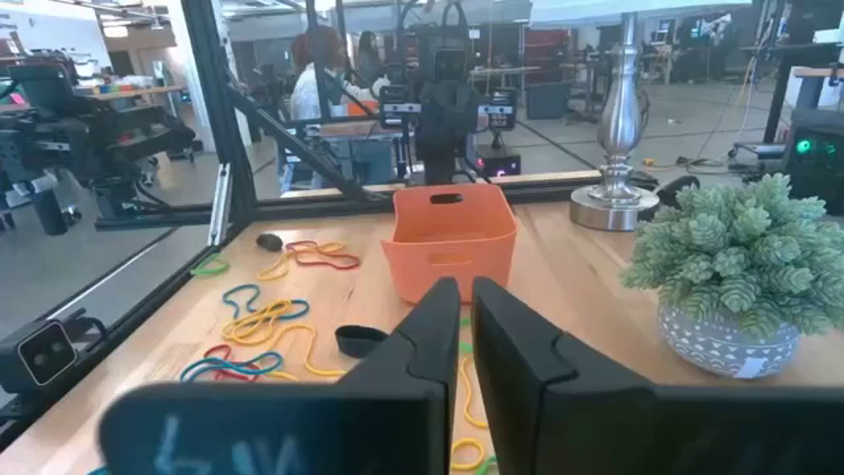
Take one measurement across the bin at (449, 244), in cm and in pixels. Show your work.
True size ≈ 13.0 cm
Opposite edges: (381, 245), (514, 242)
Size in the image = √((514 − 381)² + (245 − 242)²) = 133 px
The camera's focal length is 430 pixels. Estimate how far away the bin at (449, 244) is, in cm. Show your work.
Depth = focal length × true size / size in the image = 430 × 13.0 / 133 = 42.0 cm
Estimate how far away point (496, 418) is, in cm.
8.6
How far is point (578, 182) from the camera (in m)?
0.774
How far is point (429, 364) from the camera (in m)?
0.065
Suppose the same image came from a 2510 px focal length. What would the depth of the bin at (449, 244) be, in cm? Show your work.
Depth = focal length × true size / size in the image = 2510 × 13.0 / 133 = 245.3 cm
